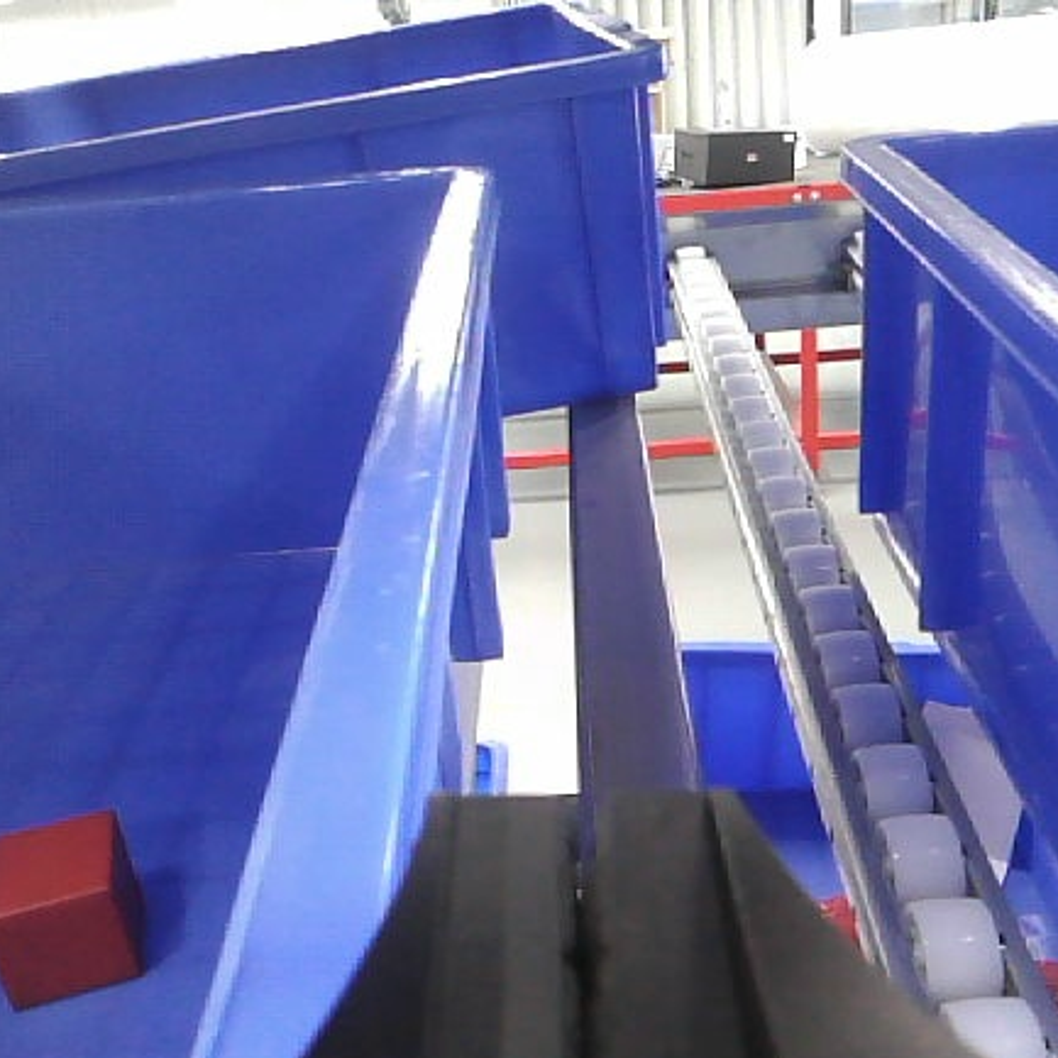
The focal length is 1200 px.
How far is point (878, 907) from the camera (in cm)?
39.4
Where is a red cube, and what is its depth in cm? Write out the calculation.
Position in the image: (59, 907)
Edges: (35, 830), (81, 990)
Apparent size = √((81 - 35)² + (990 - 830)²) = 166 px
Physical size ≈ 4.6 cm
Distance from the camera = focal length × physical size / apparent size = 1200 × 4.6 / 166 = 33.3 cm
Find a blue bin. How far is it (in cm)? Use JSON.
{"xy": [370, 636], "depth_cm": 18.6}
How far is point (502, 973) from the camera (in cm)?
8.1
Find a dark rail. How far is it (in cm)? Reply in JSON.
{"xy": [629, 563], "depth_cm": 51.3}
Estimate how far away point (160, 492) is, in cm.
55.5
